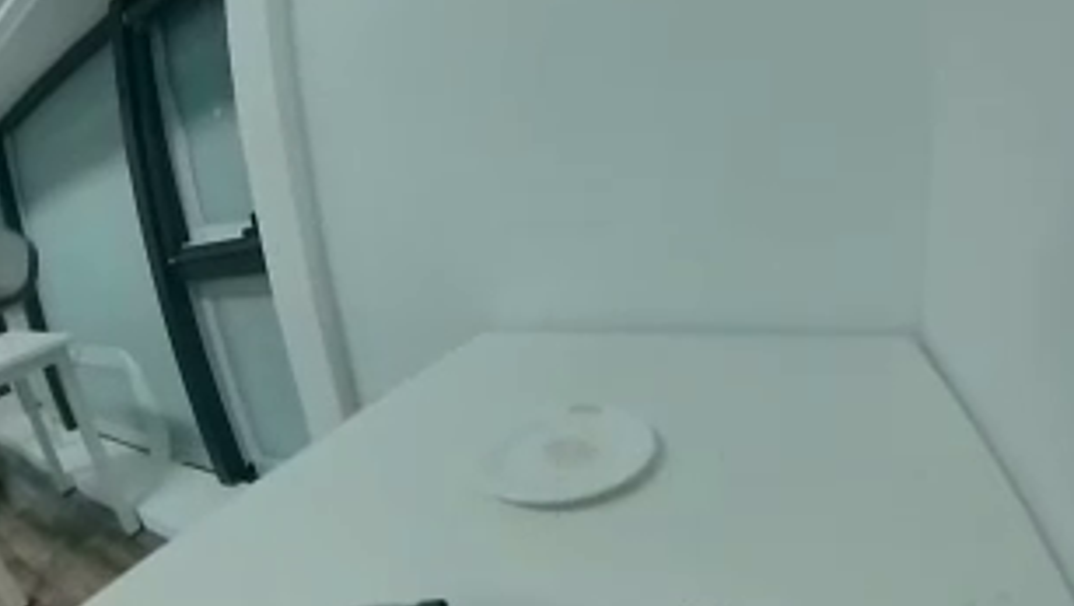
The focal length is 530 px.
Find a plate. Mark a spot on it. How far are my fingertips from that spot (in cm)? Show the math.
Where the fingertips would meet: pixel (530, 596), depth ≈ 10.7 cm
Plate: pixel (578, 464), depth ≈ 41.1 cm
Forward = object depth - fingertip depth = 41.1 - 10.7 = 30.4 cm
Right of the fingertips ≈ 1.9 cm
Down from the fingertips ≈ 3.9 cm
Straight-line distance = √(forward² + right² + down²) = √(30.4² + 1.9² + 3.9²) = 30.7 cm
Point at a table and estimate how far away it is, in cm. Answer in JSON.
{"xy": [907, 471], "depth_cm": 34.5}
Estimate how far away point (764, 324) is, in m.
0.655
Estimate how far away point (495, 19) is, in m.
0.643
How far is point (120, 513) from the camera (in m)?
1.545
